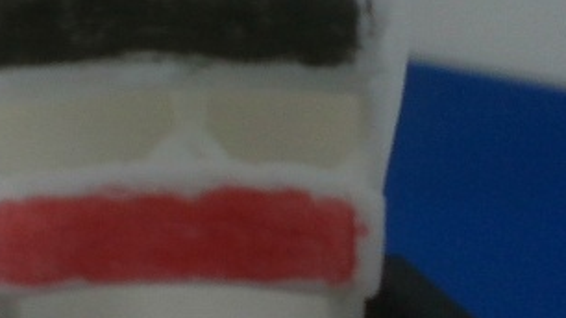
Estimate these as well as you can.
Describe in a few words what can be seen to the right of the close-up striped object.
A plain blue area with pale grey above
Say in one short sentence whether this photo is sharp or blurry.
The photo is blurry.
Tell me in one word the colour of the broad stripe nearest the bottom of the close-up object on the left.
Red
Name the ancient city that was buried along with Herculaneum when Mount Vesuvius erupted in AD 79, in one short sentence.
The city was Pompeii.
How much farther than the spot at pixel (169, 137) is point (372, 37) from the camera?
9.9 centimeters
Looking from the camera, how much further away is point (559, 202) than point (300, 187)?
11.4 centimeters
